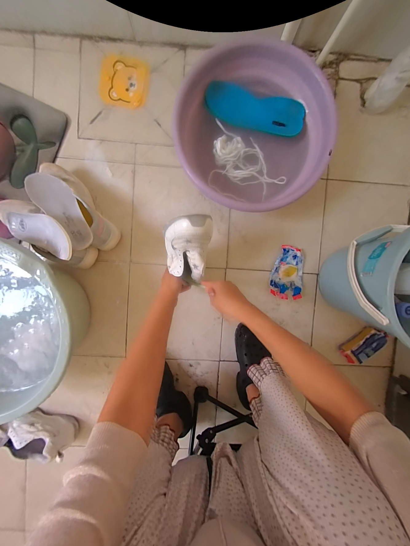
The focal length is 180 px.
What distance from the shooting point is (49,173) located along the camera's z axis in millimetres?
459

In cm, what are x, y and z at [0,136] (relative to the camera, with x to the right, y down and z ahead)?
(-58.5, -39.2, 50.8)

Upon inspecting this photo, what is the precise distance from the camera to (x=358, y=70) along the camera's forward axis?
0.563 metres

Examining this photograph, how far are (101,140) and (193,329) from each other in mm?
637

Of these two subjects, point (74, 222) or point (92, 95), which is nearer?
point (74, 222)

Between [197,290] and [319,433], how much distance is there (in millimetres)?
400

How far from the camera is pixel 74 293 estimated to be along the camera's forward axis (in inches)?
20.75

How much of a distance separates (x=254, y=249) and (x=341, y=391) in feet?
1.313

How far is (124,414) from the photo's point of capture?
0.246 meters

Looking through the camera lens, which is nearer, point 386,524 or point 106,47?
point 386,524

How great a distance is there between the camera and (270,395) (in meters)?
0.319

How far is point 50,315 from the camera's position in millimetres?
443

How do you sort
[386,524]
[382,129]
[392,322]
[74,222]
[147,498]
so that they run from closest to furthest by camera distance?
[386,524], [147,498], [392,322], [74,222], [382,129]

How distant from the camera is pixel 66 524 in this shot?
0.509ft

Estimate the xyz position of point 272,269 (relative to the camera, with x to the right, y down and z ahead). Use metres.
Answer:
(0.214, -0.012, 0.566)

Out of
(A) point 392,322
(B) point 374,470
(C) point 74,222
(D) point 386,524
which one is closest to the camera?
(D) point 386,524

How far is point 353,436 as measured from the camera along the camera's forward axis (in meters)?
0.227

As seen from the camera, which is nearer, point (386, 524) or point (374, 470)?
point (386, 524)

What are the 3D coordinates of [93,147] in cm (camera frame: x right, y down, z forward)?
(-33.1, -37.2, 52.6)

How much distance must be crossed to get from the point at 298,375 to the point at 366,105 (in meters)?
0.809

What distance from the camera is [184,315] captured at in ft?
1.854

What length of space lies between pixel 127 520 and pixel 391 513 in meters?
0.290

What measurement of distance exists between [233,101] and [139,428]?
0.708 meters
